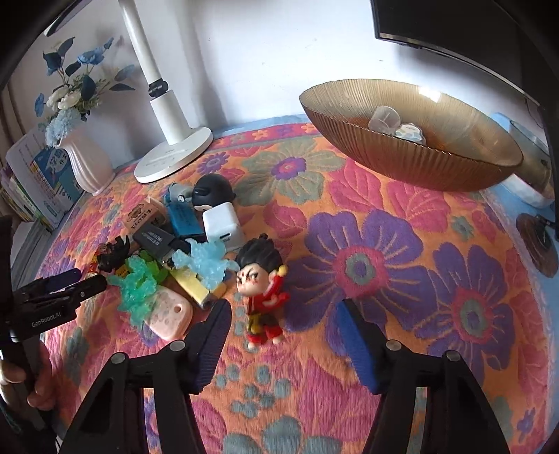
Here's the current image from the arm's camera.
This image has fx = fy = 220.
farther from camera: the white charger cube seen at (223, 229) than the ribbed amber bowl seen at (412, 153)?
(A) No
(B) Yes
(B) Yes

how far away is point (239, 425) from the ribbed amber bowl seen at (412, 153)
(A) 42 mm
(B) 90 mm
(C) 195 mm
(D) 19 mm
(C) 195 mm

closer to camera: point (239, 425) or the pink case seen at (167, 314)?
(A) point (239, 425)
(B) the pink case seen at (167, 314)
(A) point (239, 425)

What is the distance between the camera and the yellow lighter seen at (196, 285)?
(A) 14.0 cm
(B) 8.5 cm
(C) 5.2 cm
(A) 14.0 cm

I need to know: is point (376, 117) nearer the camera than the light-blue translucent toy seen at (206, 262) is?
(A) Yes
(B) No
(B) No

